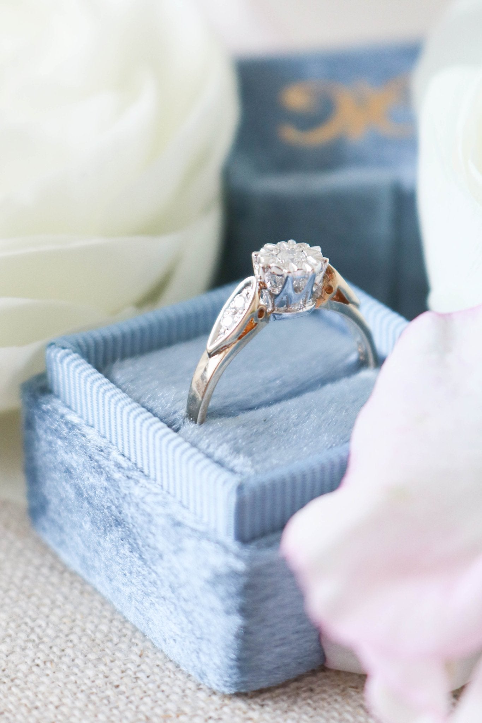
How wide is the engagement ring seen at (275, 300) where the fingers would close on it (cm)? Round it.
About 2 cm
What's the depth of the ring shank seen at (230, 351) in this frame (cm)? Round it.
About 13 cm
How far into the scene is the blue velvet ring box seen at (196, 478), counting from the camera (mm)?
About 119 mm
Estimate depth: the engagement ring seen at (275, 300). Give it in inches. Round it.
About 5 in
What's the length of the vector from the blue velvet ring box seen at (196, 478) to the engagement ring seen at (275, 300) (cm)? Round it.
About 2 cm
